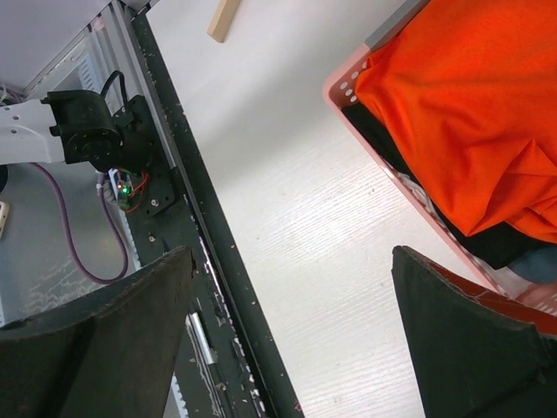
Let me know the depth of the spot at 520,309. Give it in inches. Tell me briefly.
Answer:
3.3 inches or so.
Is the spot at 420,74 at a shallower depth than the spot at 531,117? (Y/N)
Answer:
N.
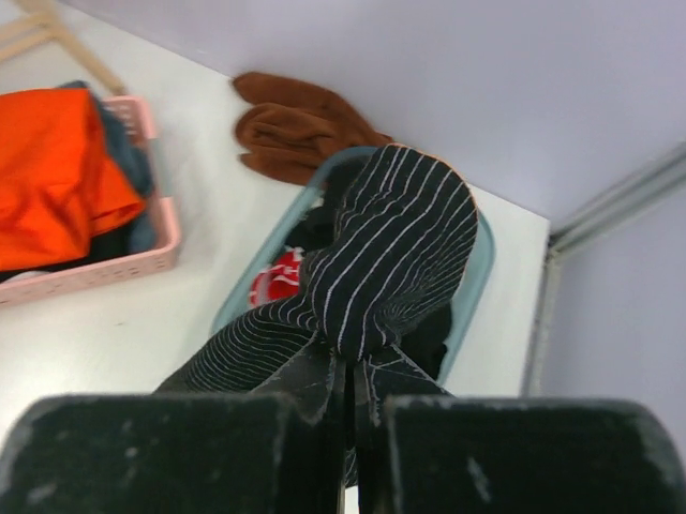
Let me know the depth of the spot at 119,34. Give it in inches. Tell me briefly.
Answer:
27.1 inches or so.
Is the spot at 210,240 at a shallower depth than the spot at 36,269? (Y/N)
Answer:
N.
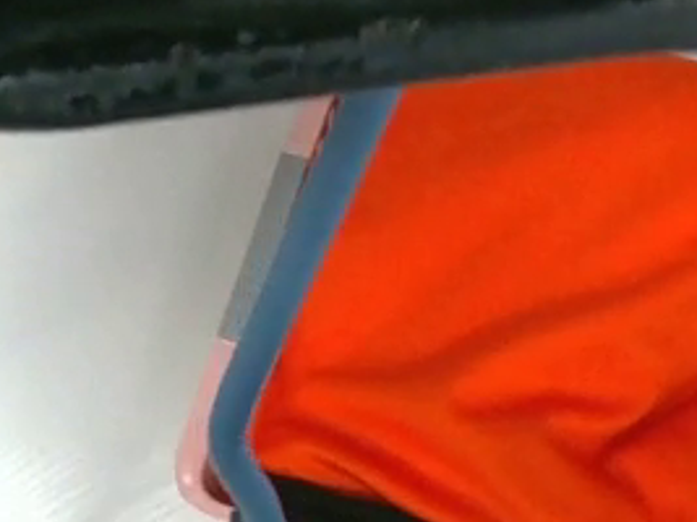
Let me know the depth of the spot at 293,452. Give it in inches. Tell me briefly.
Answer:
16.5 inches or so.
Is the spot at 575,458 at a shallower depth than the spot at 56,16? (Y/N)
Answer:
N.
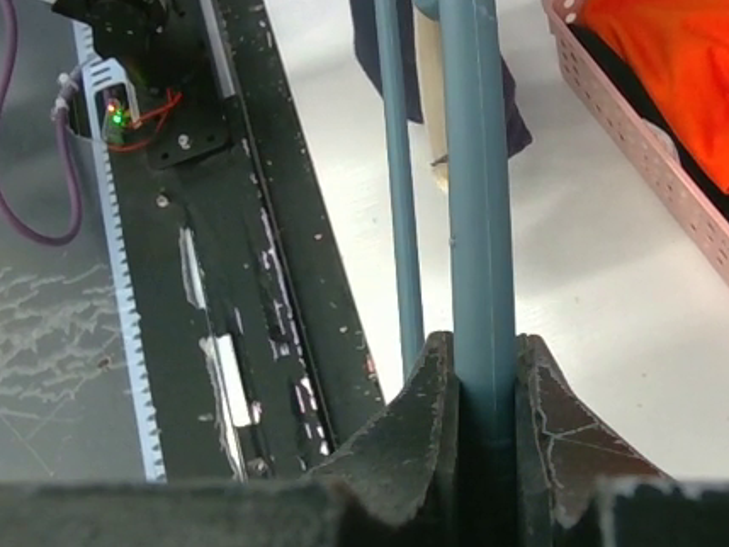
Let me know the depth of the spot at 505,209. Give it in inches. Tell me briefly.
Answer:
4.5 inches or so.
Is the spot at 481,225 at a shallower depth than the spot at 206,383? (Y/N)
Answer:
Y.
